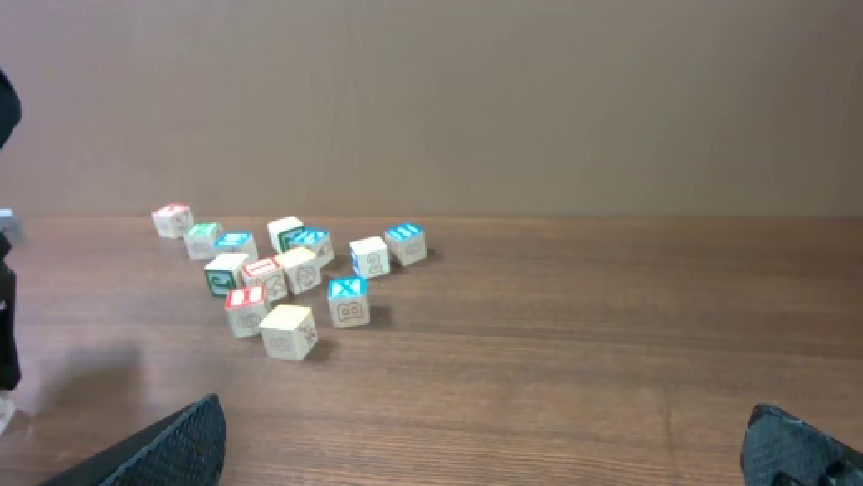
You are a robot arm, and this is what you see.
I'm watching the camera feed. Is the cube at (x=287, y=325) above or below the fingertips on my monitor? above
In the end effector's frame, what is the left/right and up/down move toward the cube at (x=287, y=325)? left: 14.8 cm / down: 15.9 cm
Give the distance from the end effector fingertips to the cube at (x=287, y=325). 34.1 cm
